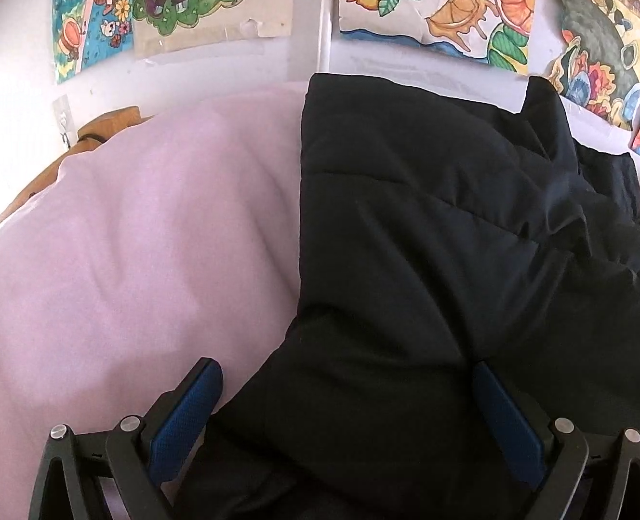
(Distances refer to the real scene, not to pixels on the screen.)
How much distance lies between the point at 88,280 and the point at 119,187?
67mm

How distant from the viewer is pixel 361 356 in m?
0.088

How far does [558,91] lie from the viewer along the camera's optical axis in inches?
10.89

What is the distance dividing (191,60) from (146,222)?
34.9 centimetres

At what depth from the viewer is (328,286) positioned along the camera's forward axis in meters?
0.096

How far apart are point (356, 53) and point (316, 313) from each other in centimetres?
35.8

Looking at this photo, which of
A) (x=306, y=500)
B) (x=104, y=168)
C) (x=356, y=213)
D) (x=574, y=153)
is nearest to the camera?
(x=306, y=500)

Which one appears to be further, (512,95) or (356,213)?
(512,95)

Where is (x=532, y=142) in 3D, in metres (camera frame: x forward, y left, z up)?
(0.193, -0.180, 0.105)

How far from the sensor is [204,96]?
0.368 meters

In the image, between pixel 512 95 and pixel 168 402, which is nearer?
pixel 168 402

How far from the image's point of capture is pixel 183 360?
3.90 inches

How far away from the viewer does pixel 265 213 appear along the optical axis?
14.5 centimetres

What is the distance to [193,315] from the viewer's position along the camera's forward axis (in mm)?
110

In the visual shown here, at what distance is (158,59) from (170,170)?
341mm

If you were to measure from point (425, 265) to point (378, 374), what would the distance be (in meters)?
0.041

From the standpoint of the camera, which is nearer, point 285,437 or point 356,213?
point 285,437

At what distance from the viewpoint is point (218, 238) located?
0.132 metres

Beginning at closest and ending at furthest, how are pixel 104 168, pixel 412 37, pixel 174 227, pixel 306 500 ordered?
pixel 306 500
pixel 174 227
pixel 104 168
pixel 412 37

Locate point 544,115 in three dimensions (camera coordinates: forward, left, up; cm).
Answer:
(18.8, -20.1, 13.7)

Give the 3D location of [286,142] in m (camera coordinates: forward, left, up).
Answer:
(0.183, 0.023, 0.077)

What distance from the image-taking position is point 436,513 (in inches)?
2.54

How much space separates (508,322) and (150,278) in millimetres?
152
